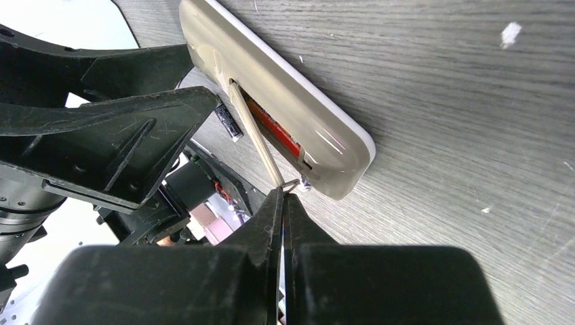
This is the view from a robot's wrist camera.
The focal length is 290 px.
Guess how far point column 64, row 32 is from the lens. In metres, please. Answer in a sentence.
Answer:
Point column 64, row 32 appears at a camera distance of 0.300 metres.
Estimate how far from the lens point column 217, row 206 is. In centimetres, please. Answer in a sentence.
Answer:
The depth of point column 217, row 206 is 68.0 centimetres.
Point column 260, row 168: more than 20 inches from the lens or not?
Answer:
No
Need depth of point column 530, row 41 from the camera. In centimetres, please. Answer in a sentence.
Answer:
The estimated depth of point column 530, row 41 from the camera is 6.5 centimetres.
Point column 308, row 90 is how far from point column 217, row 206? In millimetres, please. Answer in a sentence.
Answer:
The 3D distance between point column 217, row 206 and point column 308, row 90 comes to 596 millimetres.
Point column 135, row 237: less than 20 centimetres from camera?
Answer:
No
